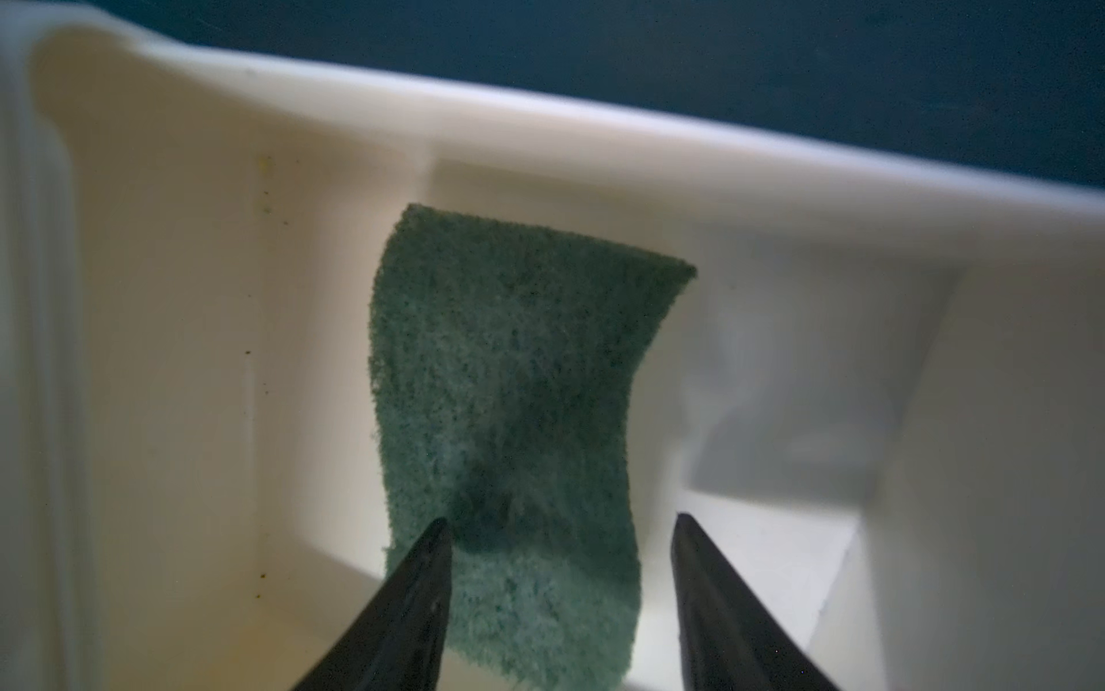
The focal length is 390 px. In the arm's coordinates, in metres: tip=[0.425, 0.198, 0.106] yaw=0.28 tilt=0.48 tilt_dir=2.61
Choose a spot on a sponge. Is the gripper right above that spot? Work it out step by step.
Sponge: pixel (509, 388)
Spot straight below the gripper: (557, 541)
Error right in the picture ≈ -0.013 m
Error up in the picture ≈ 0.036 m
Picture right, in the arm's axes = (cos(yaw), sin(yaw)) = (cos(0.28), sin(0.28)) = (0.961, 0.276)
Picture up, in the arm's axes = (-sin(yaw), cos(yaw)) = (-0.276, 0.961)
Move = error right × picture right + error up × picture up = -0.013 × (0.961, 0.276) + 0.036 × (-0.276, 0.961) = (-0.022, 0.031) m
New position = tip + move = (0.425, 0.198) + (-0.022, 0.031) = (0.403, 0.229) m
Distance to move = √((-0.022)² + 0.031²) = 0.038 m
Lined up (within 0.02 m)? 0.038 ≥ 0.02, so no
